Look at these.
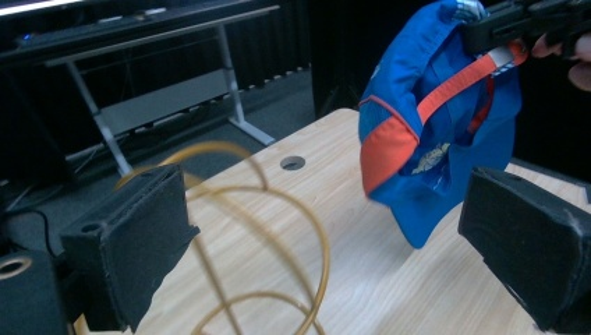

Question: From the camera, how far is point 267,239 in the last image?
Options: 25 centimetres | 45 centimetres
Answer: 45 centimetres

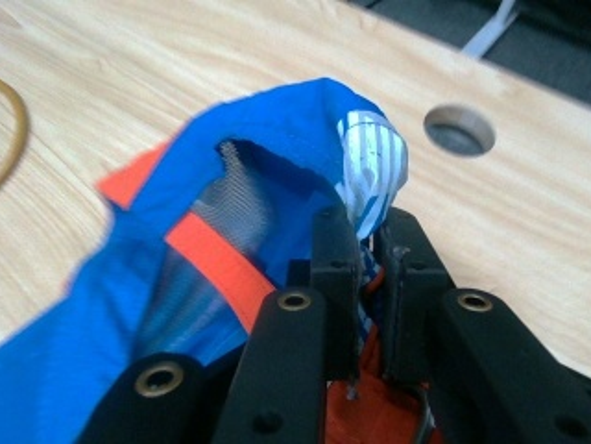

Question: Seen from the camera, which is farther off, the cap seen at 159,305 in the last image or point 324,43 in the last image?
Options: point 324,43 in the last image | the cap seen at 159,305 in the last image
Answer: point 324,43 in the last image

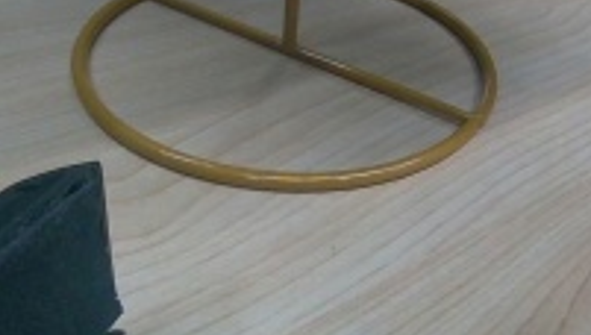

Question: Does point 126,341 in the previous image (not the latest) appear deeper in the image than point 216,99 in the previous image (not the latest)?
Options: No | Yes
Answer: No

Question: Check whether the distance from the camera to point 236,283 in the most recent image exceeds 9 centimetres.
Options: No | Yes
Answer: Yes

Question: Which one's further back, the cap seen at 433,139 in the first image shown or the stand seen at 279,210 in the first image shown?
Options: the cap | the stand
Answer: the stand

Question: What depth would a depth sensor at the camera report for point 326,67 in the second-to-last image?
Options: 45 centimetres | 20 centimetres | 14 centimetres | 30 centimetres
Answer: 30 centimetres

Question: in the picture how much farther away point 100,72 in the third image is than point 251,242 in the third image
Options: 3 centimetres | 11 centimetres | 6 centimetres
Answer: 6 centimetres

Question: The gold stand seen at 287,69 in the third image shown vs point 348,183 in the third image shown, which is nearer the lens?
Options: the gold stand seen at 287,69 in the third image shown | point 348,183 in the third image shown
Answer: point 348,183 in the third image shown

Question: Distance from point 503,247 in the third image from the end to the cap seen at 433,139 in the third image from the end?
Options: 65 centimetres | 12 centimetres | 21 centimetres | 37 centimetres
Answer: 21 centimetres

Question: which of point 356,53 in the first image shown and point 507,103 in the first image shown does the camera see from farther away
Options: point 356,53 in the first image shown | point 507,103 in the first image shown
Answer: point 356,53 in the first image shown

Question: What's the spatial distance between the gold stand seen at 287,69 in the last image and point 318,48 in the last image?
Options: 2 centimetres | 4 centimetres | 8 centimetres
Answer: 2 centimetres

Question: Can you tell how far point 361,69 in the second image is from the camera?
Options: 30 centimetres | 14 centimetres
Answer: 30 centimetres

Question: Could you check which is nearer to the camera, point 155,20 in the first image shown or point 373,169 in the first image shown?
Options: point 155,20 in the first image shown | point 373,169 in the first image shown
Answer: point 373,169 in the first image shown

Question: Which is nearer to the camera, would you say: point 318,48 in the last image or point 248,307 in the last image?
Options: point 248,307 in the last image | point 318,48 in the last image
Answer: point 248,307 in the last image

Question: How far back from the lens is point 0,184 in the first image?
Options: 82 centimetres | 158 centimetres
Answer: 158 centimetres

